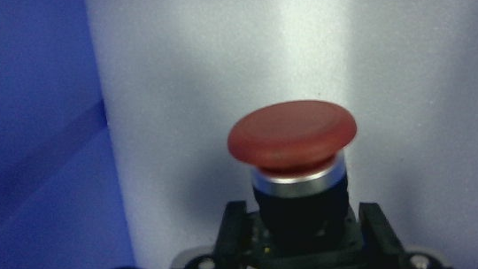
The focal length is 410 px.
From the end effector's own viewpoint, up or down to point at the red-capped button?

Up.

Tell me the sideways offset of the red-capped button relative to the end effector.

0.4 centimetres to the left.

